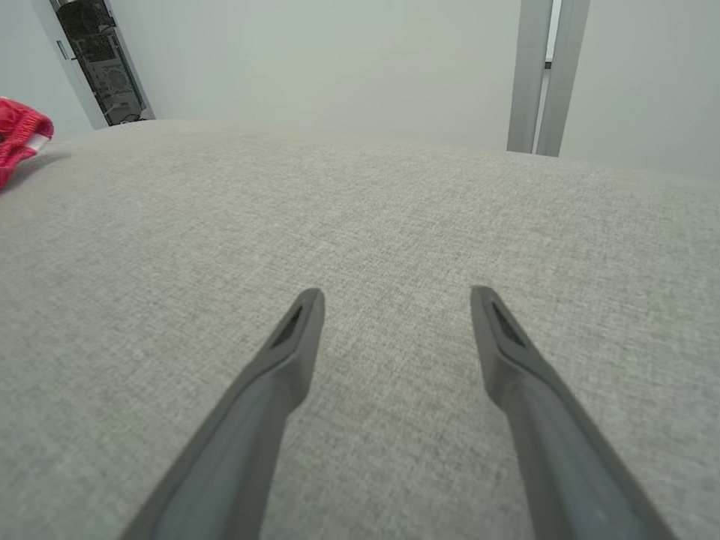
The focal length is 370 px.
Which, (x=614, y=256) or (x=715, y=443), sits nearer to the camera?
(x=715, y=443)

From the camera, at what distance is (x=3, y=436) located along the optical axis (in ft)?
0.38

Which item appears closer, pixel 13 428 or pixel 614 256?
pixel 13 428

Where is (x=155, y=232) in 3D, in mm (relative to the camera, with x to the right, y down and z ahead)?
(-108, -20, 201)

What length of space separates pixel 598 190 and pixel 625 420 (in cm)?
14.5

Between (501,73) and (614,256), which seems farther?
(501,73)

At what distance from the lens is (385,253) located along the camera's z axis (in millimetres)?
161

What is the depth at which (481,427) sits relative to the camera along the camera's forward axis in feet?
0.31

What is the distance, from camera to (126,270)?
17.6 centimetres

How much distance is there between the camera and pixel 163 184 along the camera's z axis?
256 mm

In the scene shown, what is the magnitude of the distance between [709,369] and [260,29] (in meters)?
0.83

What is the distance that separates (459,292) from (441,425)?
0.05 m

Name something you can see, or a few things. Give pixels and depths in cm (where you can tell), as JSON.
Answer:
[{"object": "grey post", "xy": [544, 75], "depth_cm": 48.3}, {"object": "dark rack", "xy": [102, 60]}]

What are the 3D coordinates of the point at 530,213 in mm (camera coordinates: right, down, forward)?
(83, -28, 176)

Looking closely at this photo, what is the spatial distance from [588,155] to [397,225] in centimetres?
47.4

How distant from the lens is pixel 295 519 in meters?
0.09

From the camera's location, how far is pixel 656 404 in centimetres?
9.3

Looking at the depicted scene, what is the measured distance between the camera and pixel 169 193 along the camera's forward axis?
243mm
